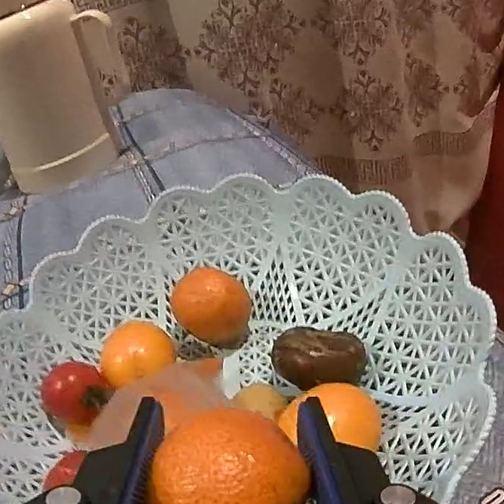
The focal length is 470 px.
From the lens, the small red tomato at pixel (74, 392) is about 19 cm away.
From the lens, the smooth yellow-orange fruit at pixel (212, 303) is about 22 cm away.
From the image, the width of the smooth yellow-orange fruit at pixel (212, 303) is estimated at 4 cm.
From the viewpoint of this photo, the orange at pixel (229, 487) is 8 cm away.
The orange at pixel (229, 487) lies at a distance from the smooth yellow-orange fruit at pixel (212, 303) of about 14 cm.
